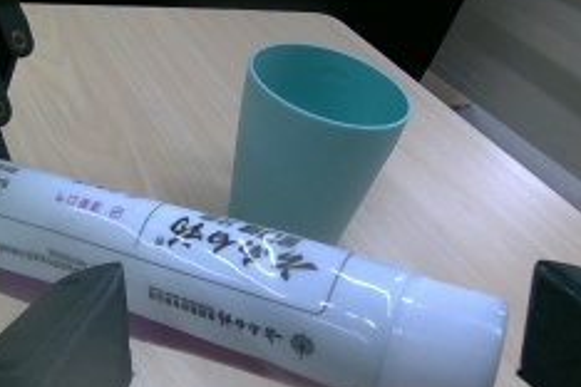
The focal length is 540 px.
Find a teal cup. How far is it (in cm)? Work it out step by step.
Location: (316, 137)
Endpoints: (239, 120), (382, 161)
Apparent size = sqrt((382 - 239)^2 + (161 - 120)^2) = 149 px
True size ≈ 7.4 cm
Distance from the camera = focal length * true size / apparent size = 540 * 7.4 / 149 = 26.8 cm
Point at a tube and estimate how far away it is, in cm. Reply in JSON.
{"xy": [249, 293], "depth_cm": 11.0}
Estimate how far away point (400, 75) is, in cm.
56.6
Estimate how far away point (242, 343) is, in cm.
11.3
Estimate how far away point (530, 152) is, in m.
1.424
